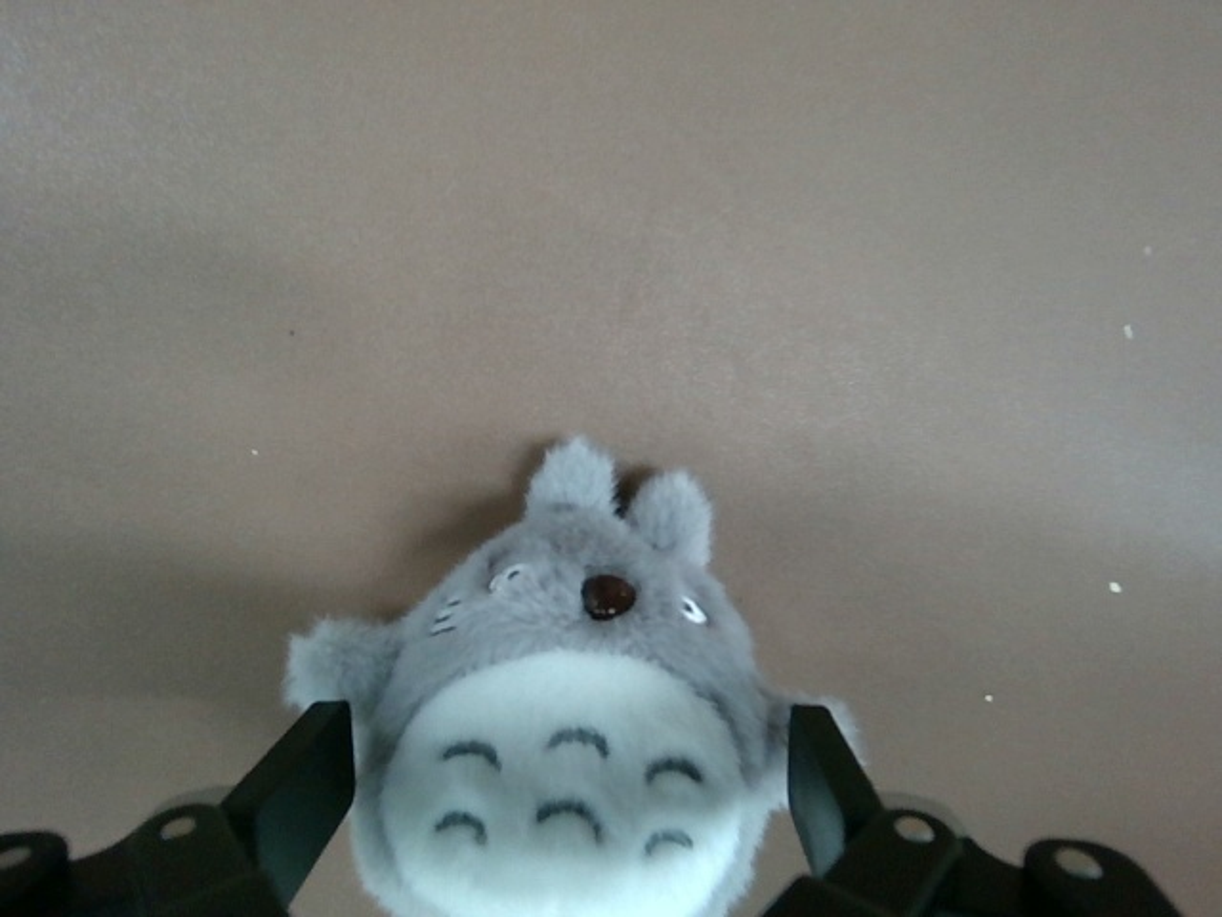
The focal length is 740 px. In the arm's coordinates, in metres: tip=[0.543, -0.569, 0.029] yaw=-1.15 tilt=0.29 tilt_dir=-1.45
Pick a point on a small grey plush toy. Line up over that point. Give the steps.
Small grey plush toy: pixel (569, 725)
Spot straight below the gripper: (570, 746)
Gap right in the image ≈ -0.005 m
Gap up in the image ≈ 0.021 m
Image right, in the arm's axes = (cos(yaw), sin(yaw)) = (cos(-1.15), sin(-1.15)) = (0.408, -0.913)
Image up, in the arm's axes = (-sin(yaw), cos(yaw)) = (0.913, 0.408)
Move = gap right × image right + gap up × image up = -0.005 × (0.408, -0.913) + 0.021 × (0.913, 0.408) = (0.017, 0.013) m
Goal = tip + move = (0.543, -0.569) + (0.017, 0.013) = (0.560, -0.556) m
Length of the move = √(0.017² + 0.013²) = 0.021 m
Lined up before the move (within 0.02 m)? 0.021 ≥ 0.02, so no
